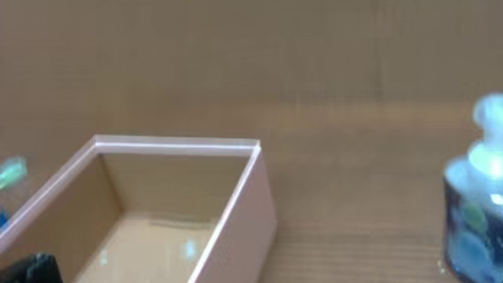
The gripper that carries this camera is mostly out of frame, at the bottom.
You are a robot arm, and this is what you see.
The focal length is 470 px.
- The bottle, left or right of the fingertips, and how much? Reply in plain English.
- Probably 15.7 centimetres to the right.
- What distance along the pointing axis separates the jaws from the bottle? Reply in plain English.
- Approximately 19.2 centimetres.
